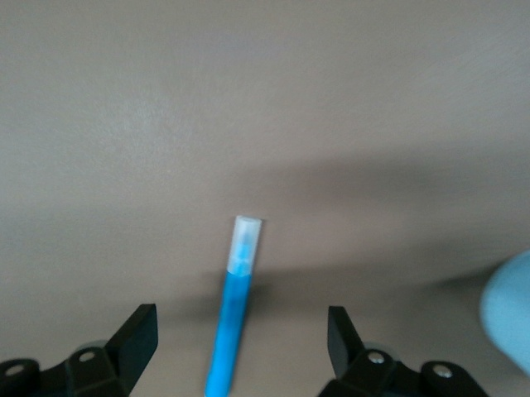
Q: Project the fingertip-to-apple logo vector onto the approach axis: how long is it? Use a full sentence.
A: I'd need a view that shows the apple logo, and this one doesn't.
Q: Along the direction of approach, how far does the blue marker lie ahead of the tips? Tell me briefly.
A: Something like 1.8 inches.
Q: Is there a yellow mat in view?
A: no
